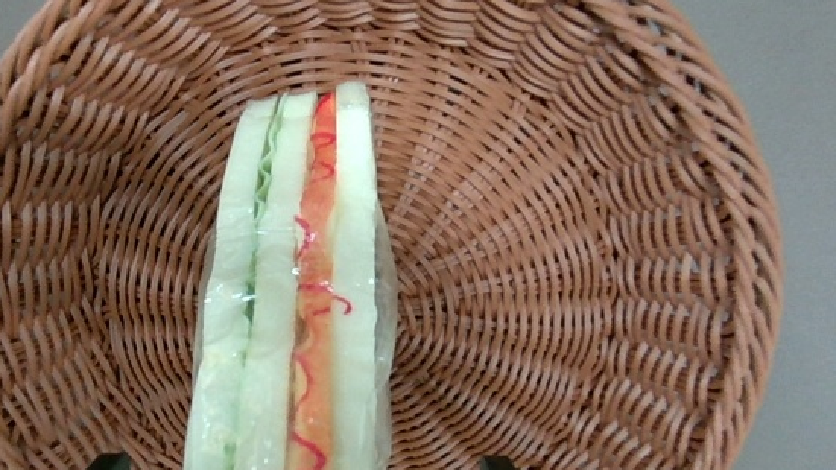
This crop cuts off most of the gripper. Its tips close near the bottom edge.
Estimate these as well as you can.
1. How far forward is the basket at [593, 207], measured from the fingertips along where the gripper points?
around 3.3 in
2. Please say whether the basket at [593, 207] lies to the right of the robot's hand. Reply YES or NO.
YES
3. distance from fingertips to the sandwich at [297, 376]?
around 1.1 in
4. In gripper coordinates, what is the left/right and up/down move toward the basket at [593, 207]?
right by 4.3 in / up by 2.6 in
